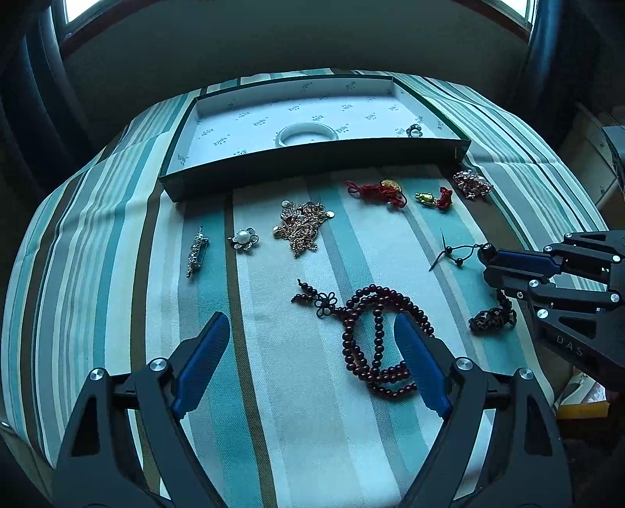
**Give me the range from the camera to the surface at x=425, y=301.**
~6.1 inches

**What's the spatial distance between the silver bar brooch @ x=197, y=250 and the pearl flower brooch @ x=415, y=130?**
~10.5 inches

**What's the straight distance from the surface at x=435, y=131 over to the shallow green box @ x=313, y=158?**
~7.6 inches

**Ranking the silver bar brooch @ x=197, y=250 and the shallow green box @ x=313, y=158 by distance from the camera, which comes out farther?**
The shallow green box

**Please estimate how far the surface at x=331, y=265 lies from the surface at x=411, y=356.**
~3.7 inches

